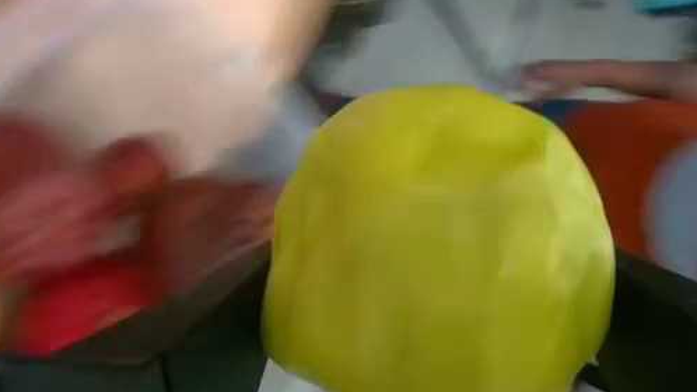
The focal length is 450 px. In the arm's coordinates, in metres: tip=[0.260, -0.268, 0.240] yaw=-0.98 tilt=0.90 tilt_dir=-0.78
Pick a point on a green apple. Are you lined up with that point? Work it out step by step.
Green apple: at (438, 254)
Going straight down, the gripper lands at: (110, 171)
Offset right in the image ≈ -0.025 m, ignoring height (the point only appears right of the landing spot because of the viewpoint)
Offset up in the image ≈ 0.013 m, ignoring height (the point only appears below the landing spot because of the viewpoint)
Image right, in the arm's axes = (cos(yaw), sin(yaw)) = (cos(-0.98), sin(-0.98)) = (0.557, -0.830)
Image up, in the arm's axes = (-sin(yaw), cos(yaw)) = (0.830, 0.557)
Move = offset right × image right + offset up × image up = -0.025 × (0.557, -0.830) + 0.013 × (0.830, 0.557) = (-0.003, 0.028) m
New position = tip + move = (0.260, -0.268) + (-0.003, 0.028) = (0.257, -0.240) m
Length of the move = √((-0.003)² + 0.028²) = 0.028 m
Lined up (within 0.02 m)? 0.028 ≥ 0.02, so no
